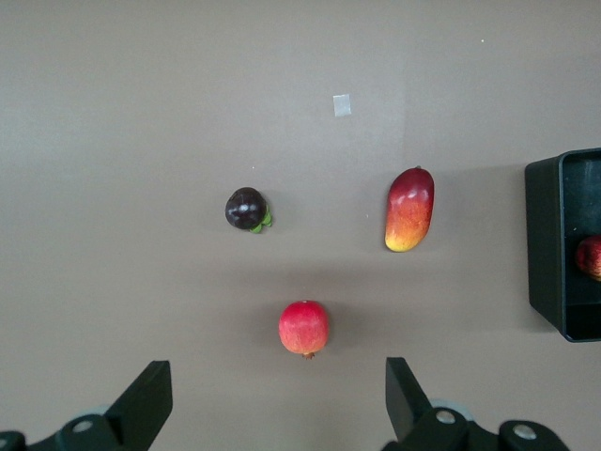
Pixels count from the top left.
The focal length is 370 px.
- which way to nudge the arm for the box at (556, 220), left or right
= right
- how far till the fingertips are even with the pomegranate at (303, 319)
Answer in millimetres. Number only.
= 352
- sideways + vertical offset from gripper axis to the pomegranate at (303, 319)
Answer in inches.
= right: 0.4; down: 3.9
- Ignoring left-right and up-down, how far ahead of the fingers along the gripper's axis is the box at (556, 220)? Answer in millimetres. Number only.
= 296
